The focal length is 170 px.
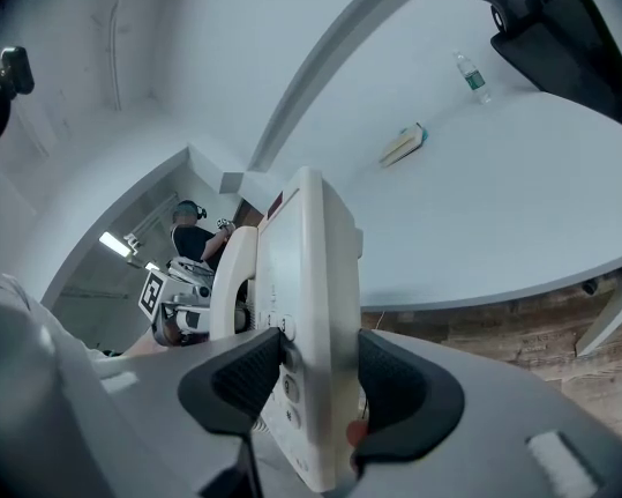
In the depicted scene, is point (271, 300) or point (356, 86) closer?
point (271, 300)

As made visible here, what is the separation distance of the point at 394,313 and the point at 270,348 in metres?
1.184

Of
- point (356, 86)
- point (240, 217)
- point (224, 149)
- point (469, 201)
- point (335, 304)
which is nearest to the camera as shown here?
point (335, 304)

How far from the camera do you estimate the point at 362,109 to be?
0.907m

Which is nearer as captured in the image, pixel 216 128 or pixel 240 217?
pixel 216 128

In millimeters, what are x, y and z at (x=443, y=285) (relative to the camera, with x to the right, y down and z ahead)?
(206, 58, 227)

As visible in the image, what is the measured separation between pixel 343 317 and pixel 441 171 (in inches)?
21.32

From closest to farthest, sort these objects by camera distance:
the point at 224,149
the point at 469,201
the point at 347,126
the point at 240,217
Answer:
the point at 469,201 → the point at 347,126 → the point at 224,149 → the point at 240,217

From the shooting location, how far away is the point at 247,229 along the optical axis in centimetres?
14.4

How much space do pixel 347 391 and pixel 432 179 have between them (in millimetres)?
552

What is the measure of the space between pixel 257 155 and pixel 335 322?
1.813m

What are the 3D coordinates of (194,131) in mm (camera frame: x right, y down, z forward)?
(-1251, -1236, 1461)

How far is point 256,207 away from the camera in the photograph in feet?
6.647

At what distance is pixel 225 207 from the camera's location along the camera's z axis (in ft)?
8.351

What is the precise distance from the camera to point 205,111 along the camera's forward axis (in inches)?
50.46

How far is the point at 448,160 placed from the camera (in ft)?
1.324

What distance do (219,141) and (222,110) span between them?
0.349 metres

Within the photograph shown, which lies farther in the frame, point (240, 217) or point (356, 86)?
point (240, 217)

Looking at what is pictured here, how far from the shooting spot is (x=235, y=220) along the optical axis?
2.738m

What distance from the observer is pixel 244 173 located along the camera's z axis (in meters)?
1.650

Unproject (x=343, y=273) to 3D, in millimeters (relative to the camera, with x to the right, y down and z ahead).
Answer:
(19, 14, 100)

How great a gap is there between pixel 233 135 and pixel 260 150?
0.950 feet

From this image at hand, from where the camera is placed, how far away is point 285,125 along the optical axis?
1253 mm
